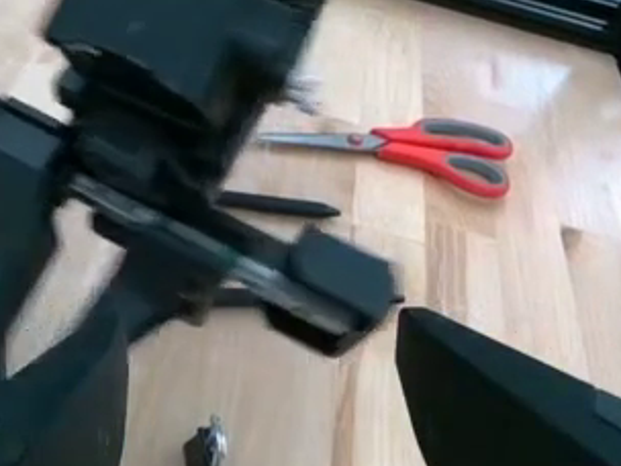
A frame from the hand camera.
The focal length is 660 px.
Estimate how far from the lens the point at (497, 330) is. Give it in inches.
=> 15.6 in.
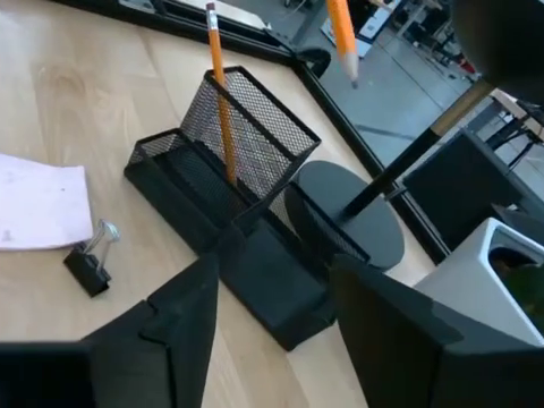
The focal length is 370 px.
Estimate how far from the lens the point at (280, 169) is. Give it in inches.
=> 11.6 in.
